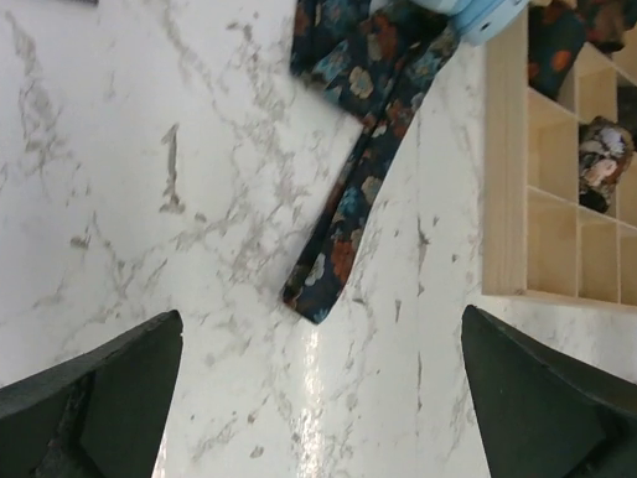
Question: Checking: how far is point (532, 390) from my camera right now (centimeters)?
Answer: Roughly 9.6 cm from the viewpoint.

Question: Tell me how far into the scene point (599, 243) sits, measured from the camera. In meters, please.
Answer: It's roughly 0.637 m from the lens.

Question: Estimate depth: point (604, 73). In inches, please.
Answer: It's about 25.8 in away.

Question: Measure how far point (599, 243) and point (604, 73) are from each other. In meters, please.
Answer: Close to 0.231 m.

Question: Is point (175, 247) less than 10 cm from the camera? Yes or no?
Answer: No.

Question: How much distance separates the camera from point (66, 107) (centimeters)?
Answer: Roughly 29.7 cm from the viewpoint.

